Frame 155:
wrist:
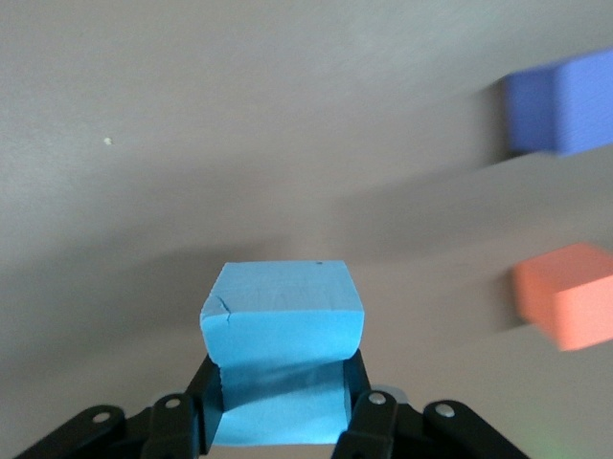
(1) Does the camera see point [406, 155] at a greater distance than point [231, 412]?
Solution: yes
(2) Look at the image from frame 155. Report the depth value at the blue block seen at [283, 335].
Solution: 139 millimeters
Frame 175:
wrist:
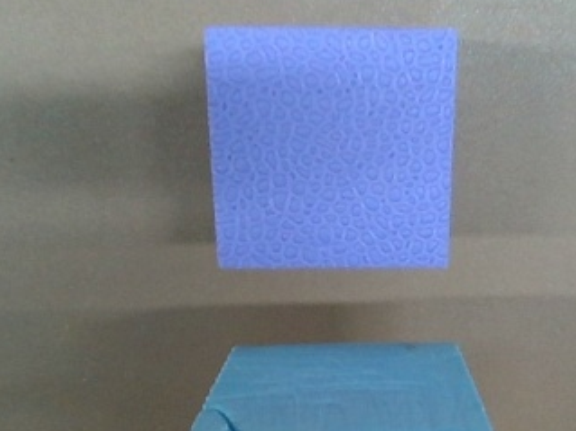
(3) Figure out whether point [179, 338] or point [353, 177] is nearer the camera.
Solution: point [353, 177]
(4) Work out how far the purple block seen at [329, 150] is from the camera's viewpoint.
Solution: 168 millimeters
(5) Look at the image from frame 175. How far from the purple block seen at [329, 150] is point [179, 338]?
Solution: 113 millimeters
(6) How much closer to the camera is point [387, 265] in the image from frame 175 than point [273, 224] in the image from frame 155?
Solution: 136 millimeters
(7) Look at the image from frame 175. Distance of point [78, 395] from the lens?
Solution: 260 millimeters
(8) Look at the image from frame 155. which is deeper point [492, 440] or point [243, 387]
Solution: point [243, 387]
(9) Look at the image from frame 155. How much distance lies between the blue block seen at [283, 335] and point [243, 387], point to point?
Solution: 28 millimeters
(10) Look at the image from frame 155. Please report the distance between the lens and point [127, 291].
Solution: 314 millimeters
